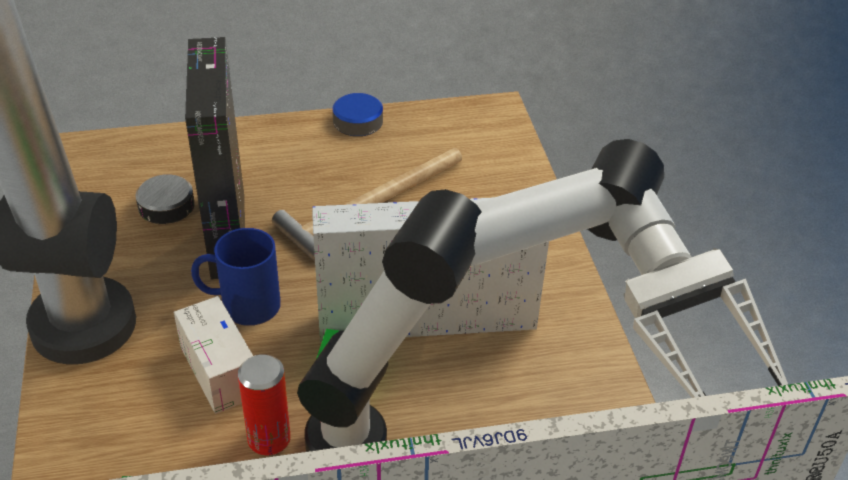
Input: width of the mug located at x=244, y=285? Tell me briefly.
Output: Somewhere near 0.12 metres.
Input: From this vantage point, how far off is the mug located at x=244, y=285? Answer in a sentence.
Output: It's about 1.40 metres away.
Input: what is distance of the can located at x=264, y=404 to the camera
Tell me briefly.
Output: Depth: 1.22 metres.
